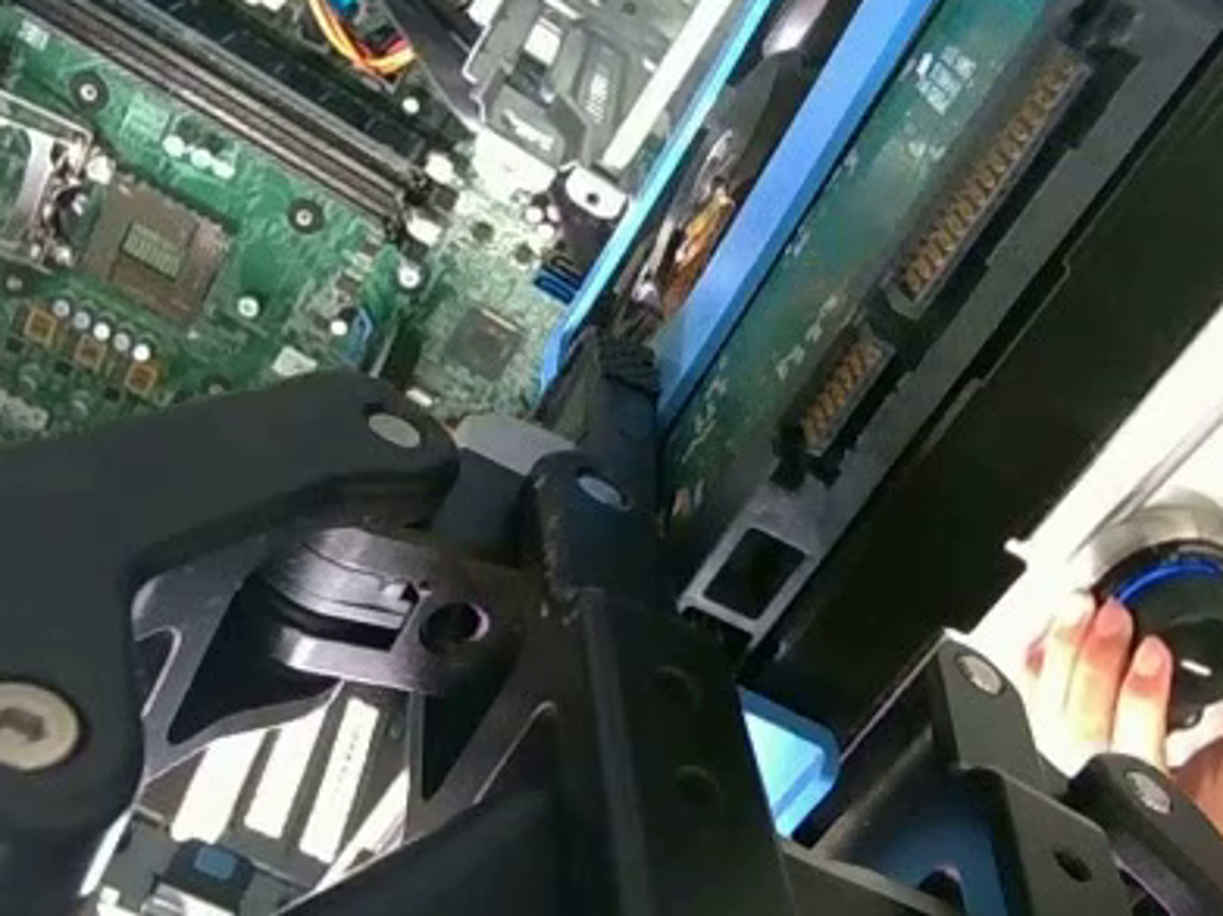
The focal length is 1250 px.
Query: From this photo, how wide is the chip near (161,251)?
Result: I'd estimate 41 millimeters.
